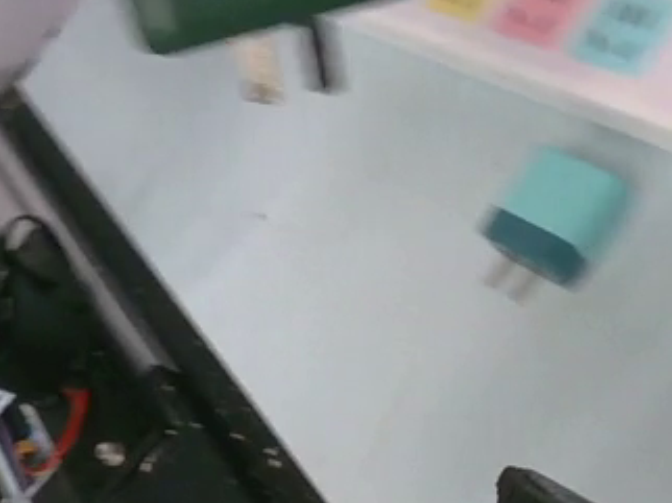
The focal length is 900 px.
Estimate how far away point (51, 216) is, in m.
0.601
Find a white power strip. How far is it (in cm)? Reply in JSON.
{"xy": [637, 15], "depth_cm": 35.3}
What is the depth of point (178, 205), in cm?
53.3
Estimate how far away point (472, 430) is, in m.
0.384
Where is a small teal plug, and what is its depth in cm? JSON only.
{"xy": [552, 224], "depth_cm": 35.6}
